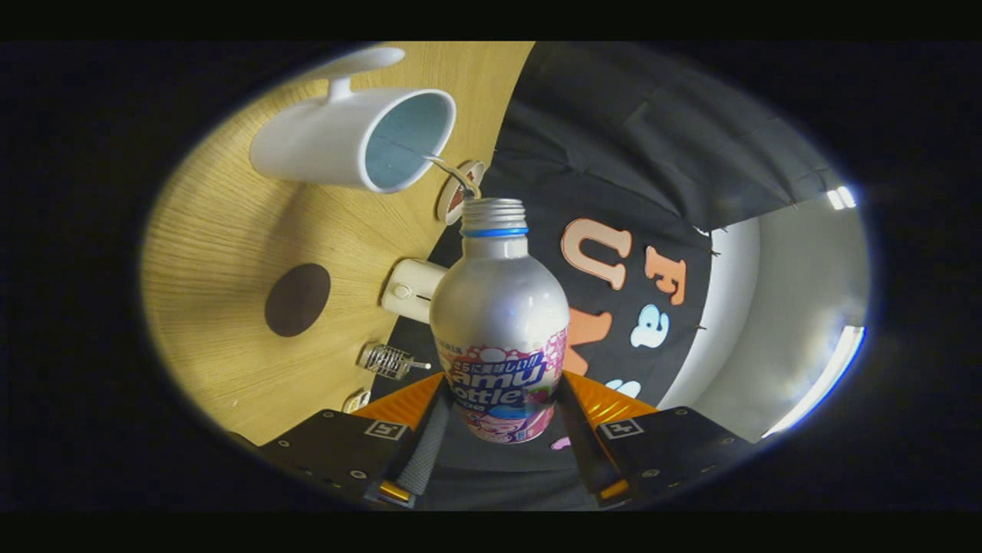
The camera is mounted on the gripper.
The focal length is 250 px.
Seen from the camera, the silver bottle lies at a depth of 9.3 cm.
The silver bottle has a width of 6.0 cm.
